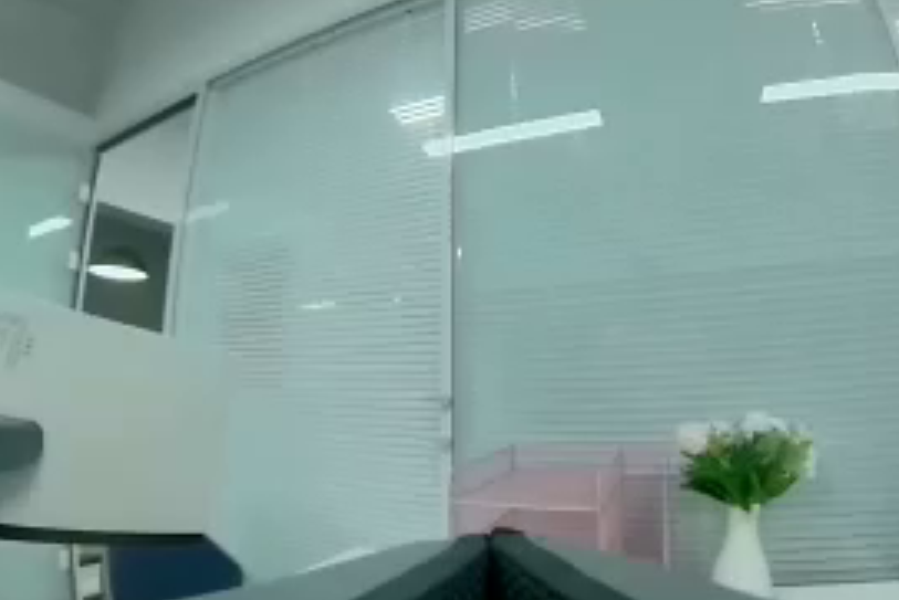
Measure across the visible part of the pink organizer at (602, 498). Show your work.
Physical size ≈ 42.7 cm
Opposite edges: (457, 477), (664, 507)
Size in the image = √((664 − 457)² + (507 − 477)²) = 209 px
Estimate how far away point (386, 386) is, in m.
1.21
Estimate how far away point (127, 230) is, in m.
1.96
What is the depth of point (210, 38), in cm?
190.8
